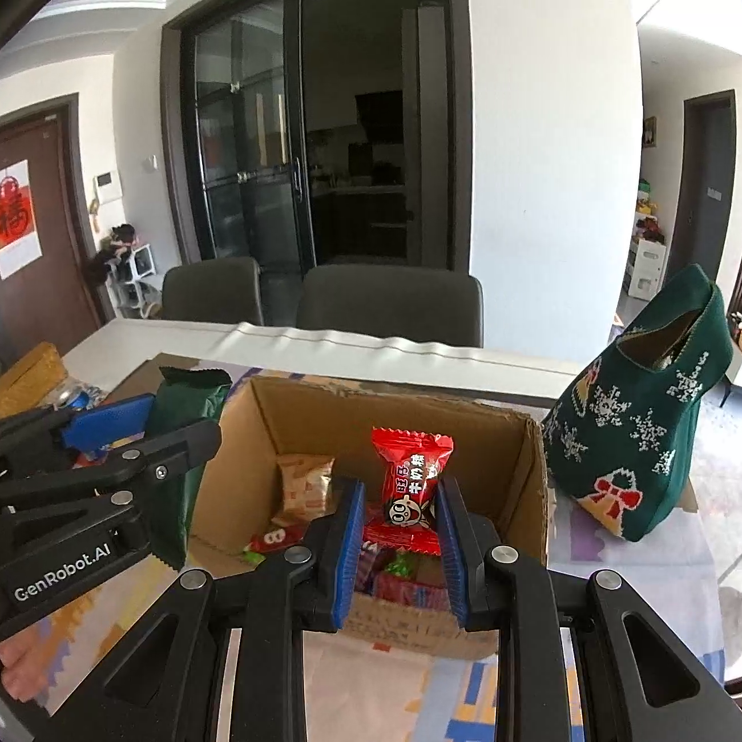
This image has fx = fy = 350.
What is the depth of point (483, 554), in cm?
7.9
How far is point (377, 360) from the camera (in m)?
0.584
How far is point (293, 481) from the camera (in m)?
0.309
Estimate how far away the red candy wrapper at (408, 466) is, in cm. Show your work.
Physical span ≈ 3.3 cm
Opposite edges: (402, 526), (413, 432)
Span in the image = sqrt((413 - 402)^2 + (526 - 432)^2) = 95 px
Depth = focal length * physical span / span in the image = 350 * 3.3 / 95 = 12.2 cm
